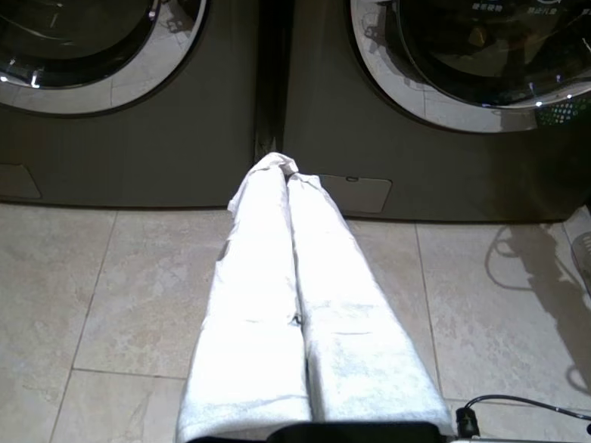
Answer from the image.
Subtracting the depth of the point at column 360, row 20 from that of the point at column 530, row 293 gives 353 millimetres.
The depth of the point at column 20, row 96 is 793 millimetres.
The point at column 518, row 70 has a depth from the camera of 833 millimetres.
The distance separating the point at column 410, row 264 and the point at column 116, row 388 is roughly 649 millimetres.
